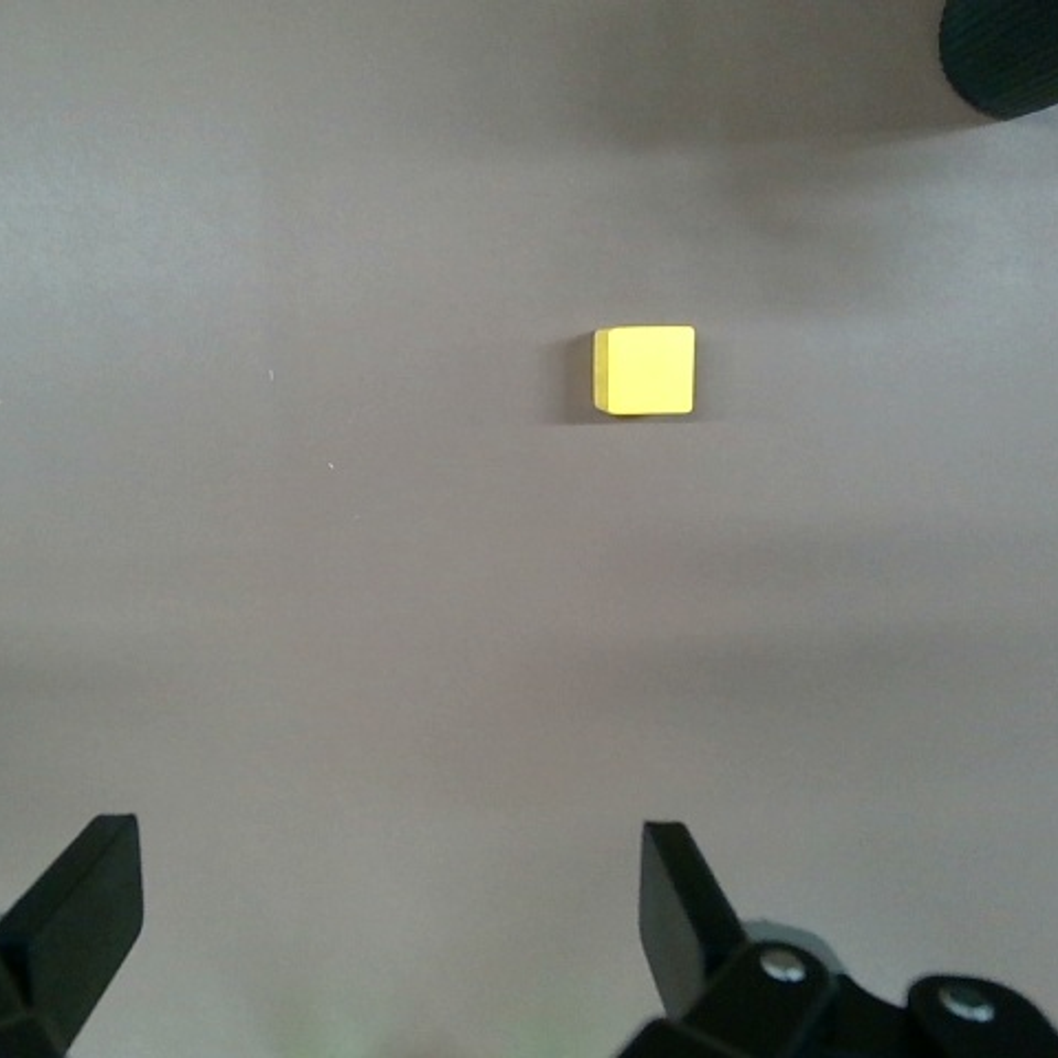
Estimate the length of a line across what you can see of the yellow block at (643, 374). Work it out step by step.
Physical size: about 4.9 cm
Edge pixels: (643, 327), (643, 413)
Size in pixels = 413 - 327 = 86 px
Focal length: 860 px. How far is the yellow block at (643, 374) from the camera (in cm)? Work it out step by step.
Distance = focal length * physical size / size in pixels = 860 * 4.9 / 86 = 49.0 cm
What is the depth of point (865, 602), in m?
0.57
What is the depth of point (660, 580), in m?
0.57
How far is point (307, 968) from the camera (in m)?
0.63
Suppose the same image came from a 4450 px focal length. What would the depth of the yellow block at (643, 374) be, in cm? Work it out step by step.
Distance = focal length * physical size / size in pixels = 4450 * 4.9 / 86 = 253.5 cm
